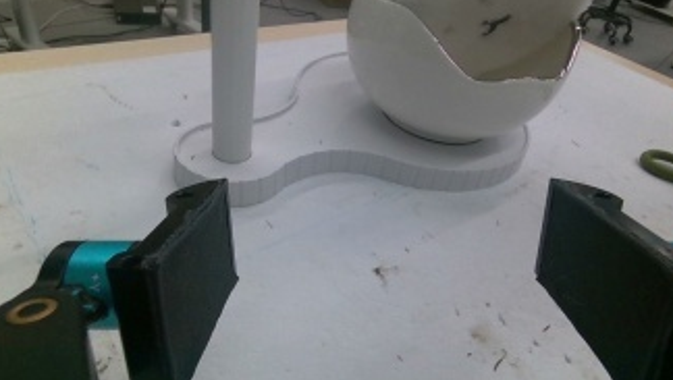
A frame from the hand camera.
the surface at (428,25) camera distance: 25 cm
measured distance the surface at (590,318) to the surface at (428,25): 20 cm
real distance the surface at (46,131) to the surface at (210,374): 17 cm
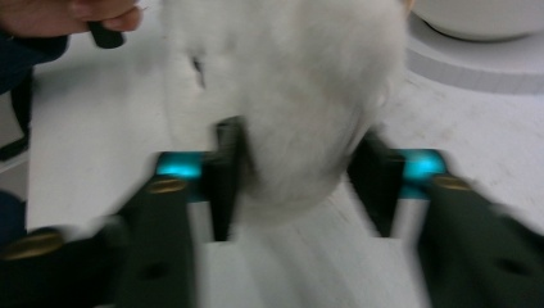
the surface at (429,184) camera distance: 8 cm
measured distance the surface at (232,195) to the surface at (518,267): 7 cm
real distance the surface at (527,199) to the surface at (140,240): 16 cm
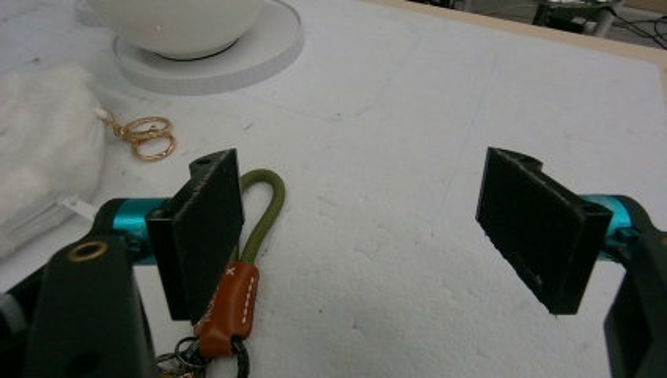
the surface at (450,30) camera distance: 33 cm
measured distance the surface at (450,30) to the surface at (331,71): 14 cm
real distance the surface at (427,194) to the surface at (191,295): 15 cm
